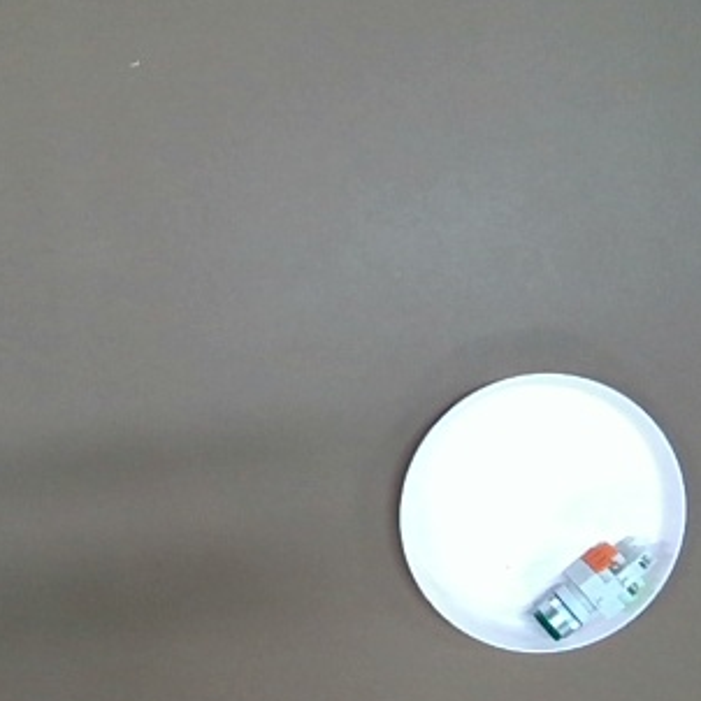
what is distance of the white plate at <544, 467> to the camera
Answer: 0.591 metres.
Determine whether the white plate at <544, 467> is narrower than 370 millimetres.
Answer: Yep.
